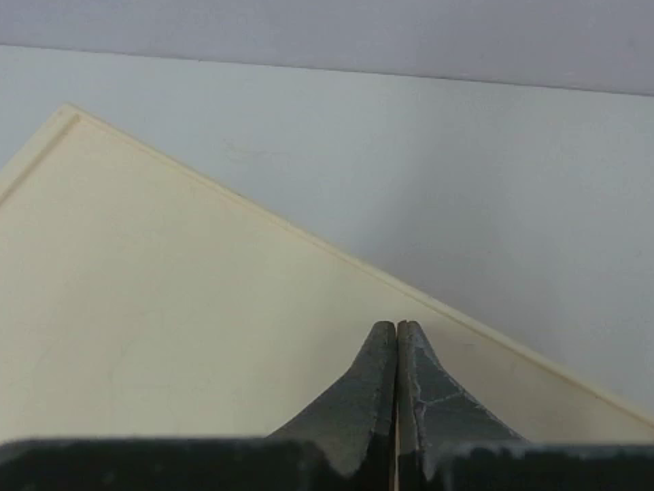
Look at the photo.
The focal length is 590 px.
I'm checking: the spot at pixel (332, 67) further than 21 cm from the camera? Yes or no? yes
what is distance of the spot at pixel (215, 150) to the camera roughly 51.5 cm
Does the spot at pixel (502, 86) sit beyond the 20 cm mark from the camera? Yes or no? yes
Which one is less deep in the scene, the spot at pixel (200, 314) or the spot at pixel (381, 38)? the spot at pixel (200, 314)
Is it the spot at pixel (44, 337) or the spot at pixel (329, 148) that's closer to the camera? the spot at pixel (44, 337)
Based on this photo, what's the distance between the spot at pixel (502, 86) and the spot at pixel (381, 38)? roughly 10.4 cm
